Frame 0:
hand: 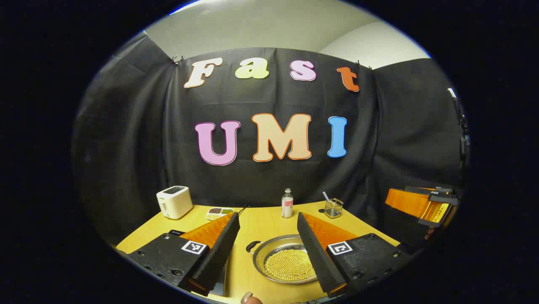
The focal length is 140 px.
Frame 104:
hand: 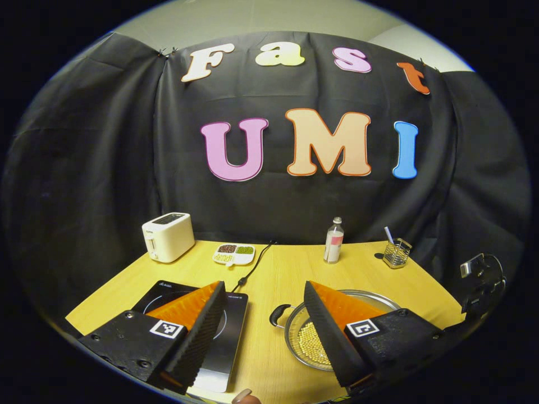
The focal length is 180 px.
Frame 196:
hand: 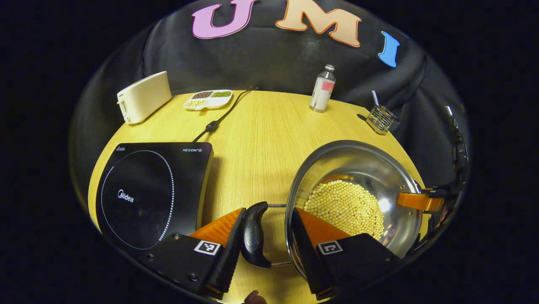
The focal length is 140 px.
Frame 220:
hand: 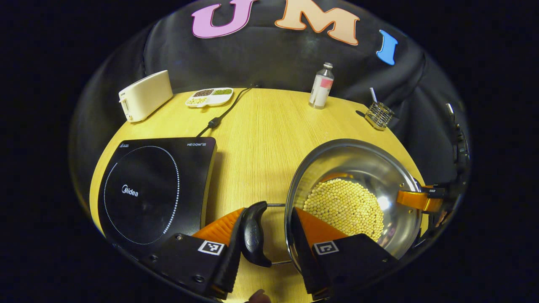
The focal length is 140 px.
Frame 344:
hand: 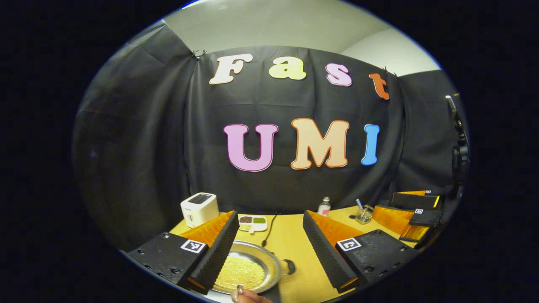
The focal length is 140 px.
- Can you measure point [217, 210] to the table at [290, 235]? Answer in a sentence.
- Taking depth into account, point [217, 210] and the table at [290, 235] are 425 millimetres apart.
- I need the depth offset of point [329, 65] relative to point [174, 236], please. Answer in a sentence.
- Taking point [174, 236] as the reference, point [329, 65] is farther away by 599 millimetres.
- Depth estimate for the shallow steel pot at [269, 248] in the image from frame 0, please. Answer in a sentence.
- Looking through the camera, the shallow steel pot at [269, 248] in the image from frame 0 is about 308 millimetres away.
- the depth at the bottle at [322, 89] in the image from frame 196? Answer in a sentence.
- The range from the camera to the bottle at [322, 89] in the image from frame 196 is 332 millimetres.
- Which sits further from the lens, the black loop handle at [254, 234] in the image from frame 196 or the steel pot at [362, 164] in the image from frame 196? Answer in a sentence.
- Out of the steel pot at [362, 164] in the image from frame 196 and the black loop handle at [254, 234] in the image from frame 196, the one further from the camera is the steel pot.
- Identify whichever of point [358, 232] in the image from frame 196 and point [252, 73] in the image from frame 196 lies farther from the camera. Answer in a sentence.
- In terms of distance to the camera, between point [358, 232] in the image from frame 196 and point [252, 73] in the image from frame 196 the larger belongs to point [252, 73] in the image from frame 196.
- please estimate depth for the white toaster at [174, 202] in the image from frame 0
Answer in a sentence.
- The white toaster at [174, 202] in the image from frame 0 sits 516 millimetres from the camera.
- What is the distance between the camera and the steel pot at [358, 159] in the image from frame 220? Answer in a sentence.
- The depth of the steel pot at [358, 159] in the image from frame 220 is 194 millimetres.
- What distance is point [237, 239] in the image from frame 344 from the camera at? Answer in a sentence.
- The estimated depth of point [237, 239] in the image from frame 344 from the camera is 482 millimetres.
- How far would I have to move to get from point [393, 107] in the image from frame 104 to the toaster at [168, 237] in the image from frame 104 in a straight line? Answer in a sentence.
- The distance from point [393, 107] in the image from frame 104 to the toaster at [168, 237] in the image from frame 104 is 1084 millimetres.
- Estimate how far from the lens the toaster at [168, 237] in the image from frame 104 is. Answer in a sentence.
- The picture puts the toaster at [168, 237] in the image from frame 104 at a depth of 548 millimetres.
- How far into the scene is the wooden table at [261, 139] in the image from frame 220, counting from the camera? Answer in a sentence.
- The wooden table at [261, 139] in the image from frame 220 lies at roughly 287 millimetres from the camera.
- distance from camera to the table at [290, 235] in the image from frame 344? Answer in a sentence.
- The camera sees the table at [290, 235] in the image from frame 344 at a depth of 523 millimetres.
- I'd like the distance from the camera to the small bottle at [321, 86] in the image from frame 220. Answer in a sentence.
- The distance from the camera to the small bottle at [321, 86] in the image from frame 220 comes out to 339 millimetres.
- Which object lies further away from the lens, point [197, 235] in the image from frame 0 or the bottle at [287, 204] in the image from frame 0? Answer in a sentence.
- Of point [197, 235] in the image from frame 0 and the bottle at [287, 204] in the image from frame 0, the one with the larger depth is the bottle at [287, 204] in the image from frame 0.
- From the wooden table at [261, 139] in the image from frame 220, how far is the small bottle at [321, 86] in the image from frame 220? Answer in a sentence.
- distance from the wooden table at [261, 139] in the image from frame 220 to the small bottle at [321, 86] in the image from frame 220 is roughly 270 millimetres
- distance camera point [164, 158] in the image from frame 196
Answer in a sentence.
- Point [164, 158] in the image from frame 196 has a depth from the camera of 166 millimetres.
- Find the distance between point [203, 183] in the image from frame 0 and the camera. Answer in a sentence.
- Measured from the camera, point [203, 183] in the image from frame 0 is 773 millimetres away.
